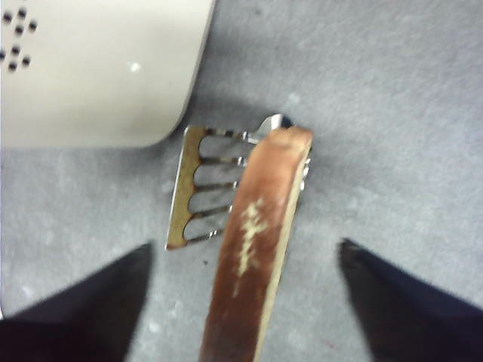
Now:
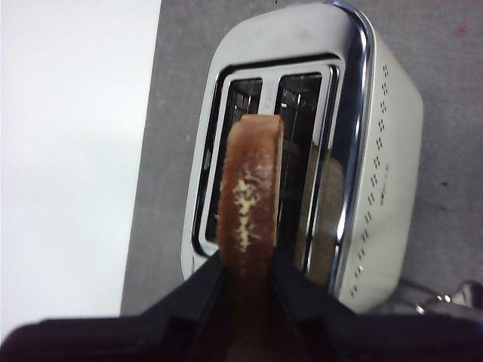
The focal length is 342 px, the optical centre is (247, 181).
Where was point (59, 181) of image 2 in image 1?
out of view
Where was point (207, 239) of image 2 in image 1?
out of view
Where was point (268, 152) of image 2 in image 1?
moved
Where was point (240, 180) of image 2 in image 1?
moved
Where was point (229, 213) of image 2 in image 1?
moved
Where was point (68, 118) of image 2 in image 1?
out of view
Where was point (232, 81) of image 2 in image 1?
out of view
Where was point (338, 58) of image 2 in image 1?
out of view
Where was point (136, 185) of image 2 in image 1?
out of view
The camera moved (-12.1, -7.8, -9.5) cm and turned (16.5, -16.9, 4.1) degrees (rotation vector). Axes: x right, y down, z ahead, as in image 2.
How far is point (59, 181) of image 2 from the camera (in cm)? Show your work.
Same point in image 1: out of view, so can't triangulate
Depth ~ 56.7 cm
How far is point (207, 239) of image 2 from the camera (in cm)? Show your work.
Same point in image 1: out of view, so can't triangulate
Depth ~ 30.1 cm
